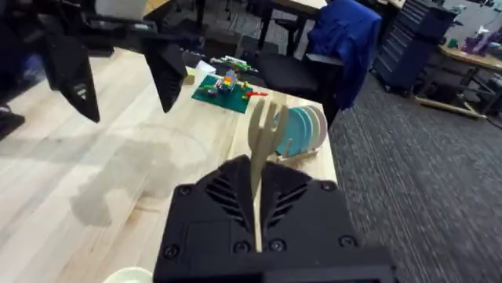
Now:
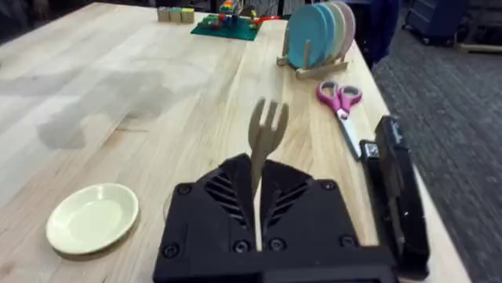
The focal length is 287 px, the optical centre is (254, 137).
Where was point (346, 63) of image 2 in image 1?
[316, 152]
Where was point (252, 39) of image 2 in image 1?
[244, 112]
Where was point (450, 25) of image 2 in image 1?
[409, 79]
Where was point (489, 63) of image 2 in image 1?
[435, 118]
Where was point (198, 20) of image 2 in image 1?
[198, 82]
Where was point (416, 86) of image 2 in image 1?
[373, 131]
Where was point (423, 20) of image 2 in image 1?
[387, 70]
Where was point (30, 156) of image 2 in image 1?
[68, 232]
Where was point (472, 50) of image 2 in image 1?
[423, 103]
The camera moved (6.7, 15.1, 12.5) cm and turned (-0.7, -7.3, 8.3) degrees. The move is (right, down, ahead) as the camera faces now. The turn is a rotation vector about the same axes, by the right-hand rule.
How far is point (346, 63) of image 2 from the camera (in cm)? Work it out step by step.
Same point in image 1: (316, 152)
Lens distortion: small
Corrected for the turn = (316, 152) rotated by (0.7, 7.3, -8.3) degrees = (357, 137)
Disparity in y = 137 - 63 = 74 px
Pixels from centre = 137 - 137 = 0 px
Depth = (focal length * move down - pixels from centre * move ahead) / disparity = (287 * 15.1 - 0 * 12.5) / 74 = (4333.7 - 0) / 74 = 4333.7 / 74 = 58.6 cm
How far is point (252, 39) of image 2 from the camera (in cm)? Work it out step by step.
Same point in image 1: (244, 112)
Lens distortion: small
Corrected for the turn = (244, 112) rotated by (0.7, 7.3, -8.3) degrees = (277, 107)
Disparity in y = 107 - 39 = 68 px
Pixels from centre = 107 - 137 = -30 px
Depth = (focal length * move down - pixels from centre * move ahead) / disparity = (287 * 15.1 - (-30) * 12.5) / 68 = (4333.7 - (-375)) / 68 = 4708.7 / 68 = 69.2 cm
